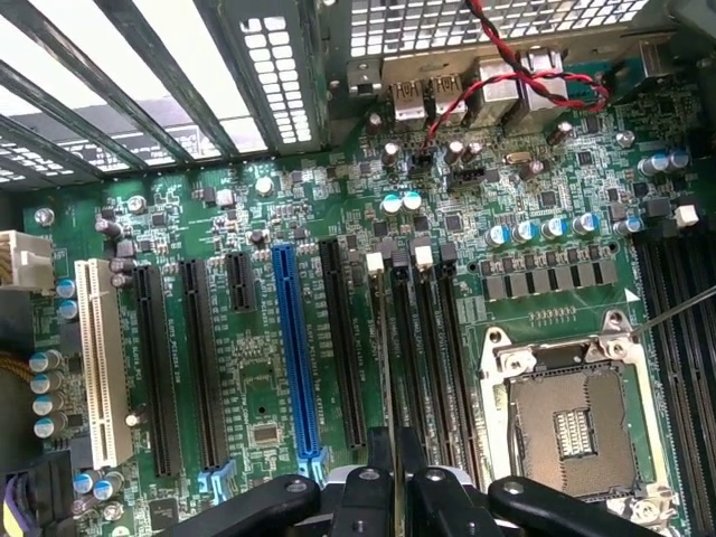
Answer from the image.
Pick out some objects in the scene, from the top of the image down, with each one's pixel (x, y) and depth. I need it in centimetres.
1. white power connector: [26, 261], 17.7 cm
2. green motherboard: [405, 272], 18.7 cm

